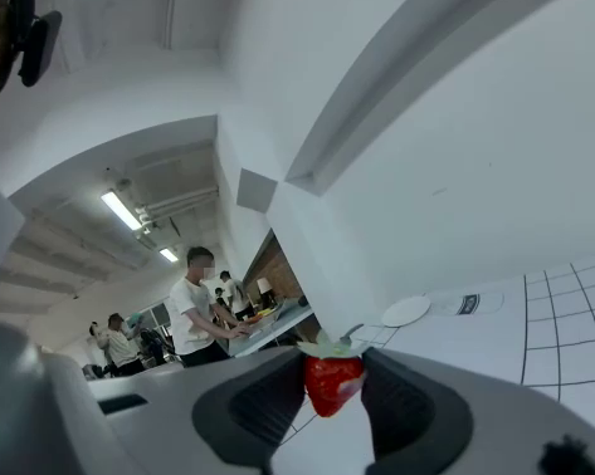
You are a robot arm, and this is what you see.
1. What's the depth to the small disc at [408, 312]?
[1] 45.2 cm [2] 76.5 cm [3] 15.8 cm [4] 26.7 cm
1
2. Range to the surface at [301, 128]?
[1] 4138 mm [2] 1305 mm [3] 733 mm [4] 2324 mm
3
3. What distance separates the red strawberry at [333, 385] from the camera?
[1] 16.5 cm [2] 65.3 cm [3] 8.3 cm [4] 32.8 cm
3
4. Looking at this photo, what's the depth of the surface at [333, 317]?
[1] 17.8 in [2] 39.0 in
2
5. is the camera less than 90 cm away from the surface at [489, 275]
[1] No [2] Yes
2
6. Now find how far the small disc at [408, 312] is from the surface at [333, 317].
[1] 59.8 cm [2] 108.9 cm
1
